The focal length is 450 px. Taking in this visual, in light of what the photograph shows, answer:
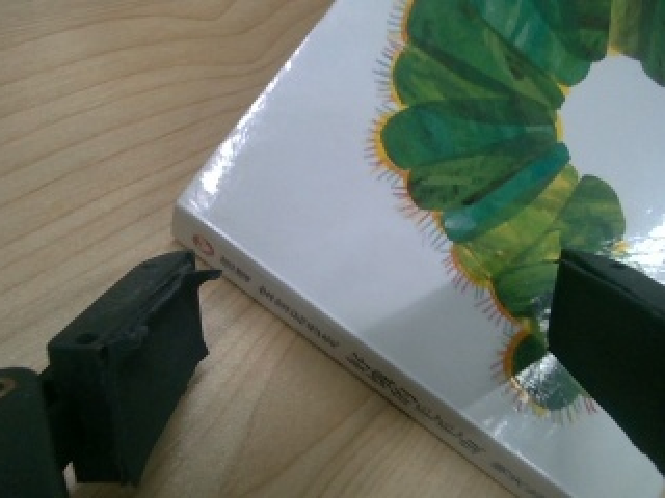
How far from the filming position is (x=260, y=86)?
15.9cm

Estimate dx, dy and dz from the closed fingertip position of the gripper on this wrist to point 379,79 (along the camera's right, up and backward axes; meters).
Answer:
(0.003, 0.050, 0.000)

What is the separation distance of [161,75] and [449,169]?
9.9 centimetres

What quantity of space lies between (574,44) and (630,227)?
0.054 metres

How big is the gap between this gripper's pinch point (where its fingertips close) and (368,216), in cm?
1.8

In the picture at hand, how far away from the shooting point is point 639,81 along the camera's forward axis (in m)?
0.130

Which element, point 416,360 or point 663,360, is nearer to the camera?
point 663,360

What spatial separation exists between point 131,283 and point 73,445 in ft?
0.084

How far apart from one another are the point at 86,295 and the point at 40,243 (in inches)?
0.69

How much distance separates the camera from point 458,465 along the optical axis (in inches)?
4.44

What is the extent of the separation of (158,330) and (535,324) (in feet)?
0.260

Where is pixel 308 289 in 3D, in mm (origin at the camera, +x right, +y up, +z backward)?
(-5, -8, -94)

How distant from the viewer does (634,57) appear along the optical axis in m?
0.131

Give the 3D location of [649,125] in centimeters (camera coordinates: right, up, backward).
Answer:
(8.9, 3.5, -12.7)

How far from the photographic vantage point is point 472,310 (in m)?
0.100

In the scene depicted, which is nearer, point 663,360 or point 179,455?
point 663,360

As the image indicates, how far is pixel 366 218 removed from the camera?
0.103 m

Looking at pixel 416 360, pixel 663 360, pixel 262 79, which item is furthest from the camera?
pixel 262 79

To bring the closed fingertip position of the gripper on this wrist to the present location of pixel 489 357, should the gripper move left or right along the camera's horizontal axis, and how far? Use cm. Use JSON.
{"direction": "right", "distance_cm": 2.5}

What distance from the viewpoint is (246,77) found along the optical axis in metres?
0.158

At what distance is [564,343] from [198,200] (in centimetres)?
8.1

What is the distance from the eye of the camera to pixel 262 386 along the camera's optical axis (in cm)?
10.6

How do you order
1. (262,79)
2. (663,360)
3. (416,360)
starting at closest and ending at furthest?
(663,360) < (416,360) < (262,79)

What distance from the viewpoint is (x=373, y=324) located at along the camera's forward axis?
0.309ft

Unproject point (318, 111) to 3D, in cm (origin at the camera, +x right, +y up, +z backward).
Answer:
(-0.3, 3.3, -10.8)

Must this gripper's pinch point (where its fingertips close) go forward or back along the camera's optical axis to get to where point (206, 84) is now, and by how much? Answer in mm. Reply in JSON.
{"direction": "forward", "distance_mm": 37}

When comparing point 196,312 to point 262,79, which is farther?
point 262,79
